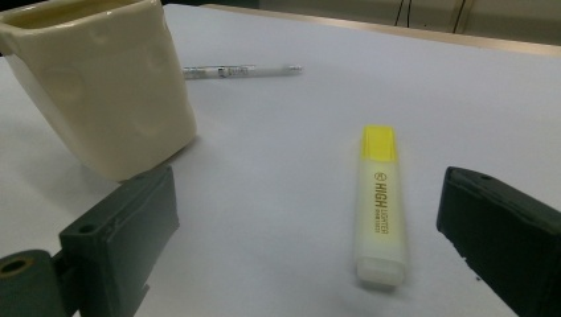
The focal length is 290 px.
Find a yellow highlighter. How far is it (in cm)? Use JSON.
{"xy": [380, 201], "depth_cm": 16.1}
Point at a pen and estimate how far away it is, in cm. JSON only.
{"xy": [241, 69], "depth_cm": 31.9}
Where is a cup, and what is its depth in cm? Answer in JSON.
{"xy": [106, 79], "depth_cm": 15.9}
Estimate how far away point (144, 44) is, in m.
0.169
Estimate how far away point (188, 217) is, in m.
0.180
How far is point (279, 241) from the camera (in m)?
0.162
